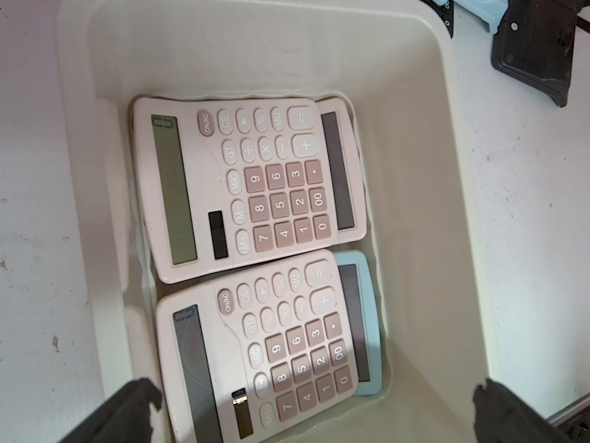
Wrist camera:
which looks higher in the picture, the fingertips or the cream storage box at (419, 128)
the cream storage box at (419, 128)
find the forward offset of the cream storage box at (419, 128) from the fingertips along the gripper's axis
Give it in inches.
6.8 inches
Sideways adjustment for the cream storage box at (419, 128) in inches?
2.9 inches to the right
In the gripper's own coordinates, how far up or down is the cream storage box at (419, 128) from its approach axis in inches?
1.0 inches up
